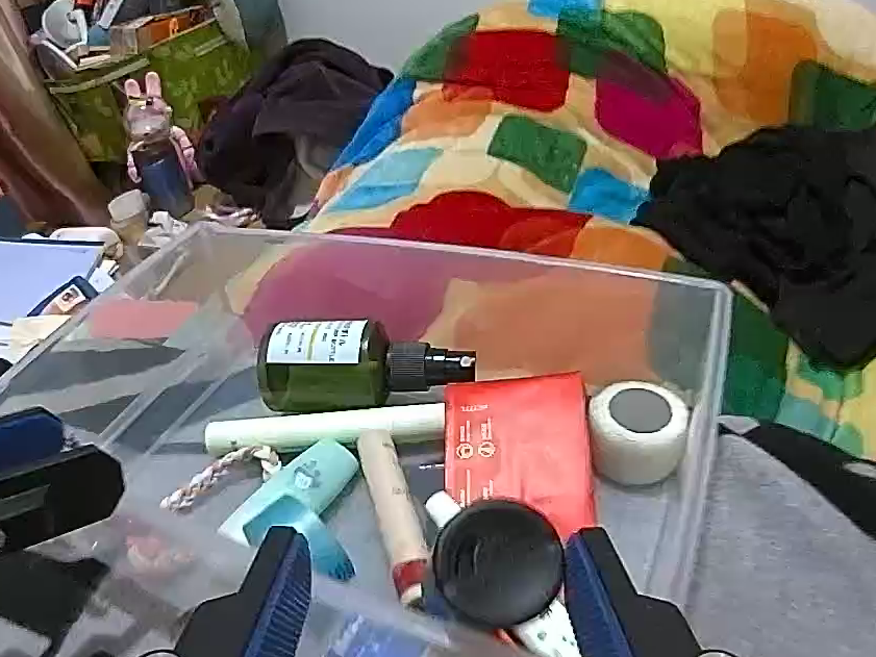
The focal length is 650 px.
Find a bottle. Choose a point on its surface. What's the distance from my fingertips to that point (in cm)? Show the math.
Where the fingertips would meet: pixel (434, 565), depth ≈ 12.9 cm
Bottle: pixel (314, 365), depth ≈ 26.9 cm
Forward = object depth − fingertip depth = 26.9 − 12.9 = 14.0 cm
Right of the fingertips ≈ -5.0 cm
Down from the fingertips ≈ -4.6 cm
Straight-line distance = √(forward² + right² + down²) = √(14.0² + (-5.0)² + (-4.6)²) = 15.6 cm
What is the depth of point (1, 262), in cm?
81.8
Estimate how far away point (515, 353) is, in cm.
27.4
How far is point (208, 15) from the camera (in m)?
1.54
